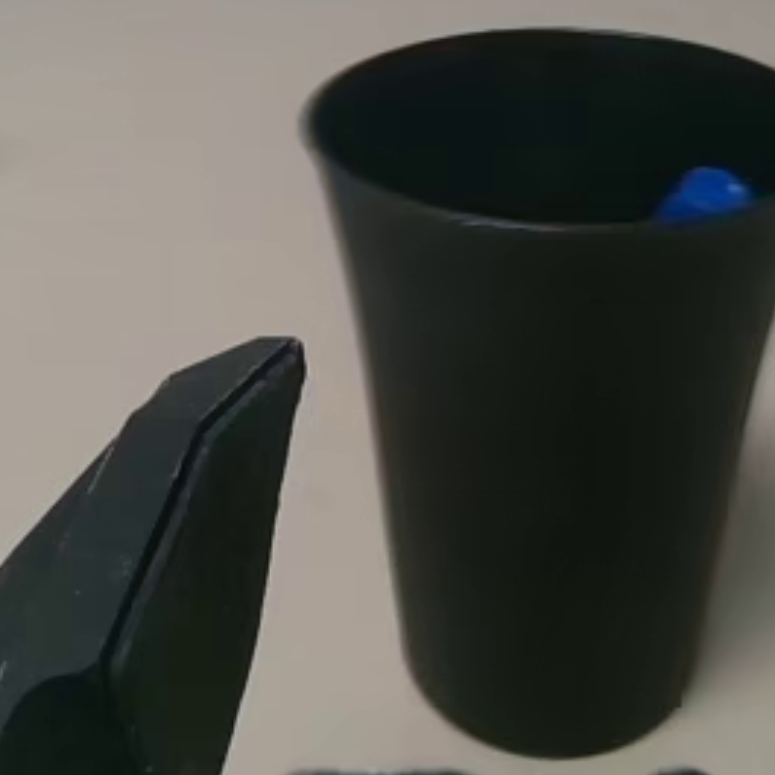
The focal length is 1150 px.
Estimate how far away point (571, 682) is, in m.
0.202
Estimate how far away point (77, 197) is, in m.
0.415
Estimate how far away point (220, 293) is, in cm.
35.6
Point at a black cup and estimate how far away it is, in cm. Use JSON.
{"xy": [568, 378], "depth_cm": 16.3}
